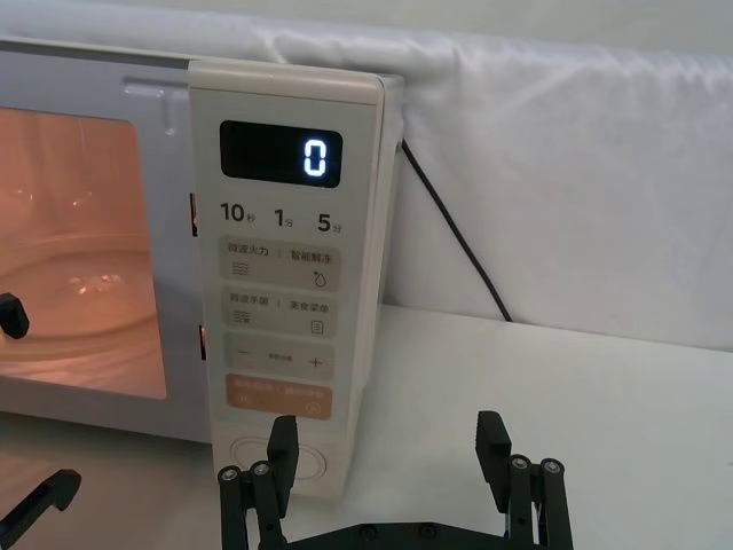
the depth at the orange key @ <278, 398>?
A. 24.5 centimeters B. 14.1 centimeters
A.
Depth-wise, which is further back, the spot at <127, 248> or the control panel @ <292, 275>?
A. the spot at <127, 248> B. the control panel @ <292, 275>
A.
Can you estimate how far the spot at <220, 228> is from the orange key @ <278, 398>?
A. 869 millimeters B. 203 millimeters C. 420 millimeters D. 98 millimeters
D.
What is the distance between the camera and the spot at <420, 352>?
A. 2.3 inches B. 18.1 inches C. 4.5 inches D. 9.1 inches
B.
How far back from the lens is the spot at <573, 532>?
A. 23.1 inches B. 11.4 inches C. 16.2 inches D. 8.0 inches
B.
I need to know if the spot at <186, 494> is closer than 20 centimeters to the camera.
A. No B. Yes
A.
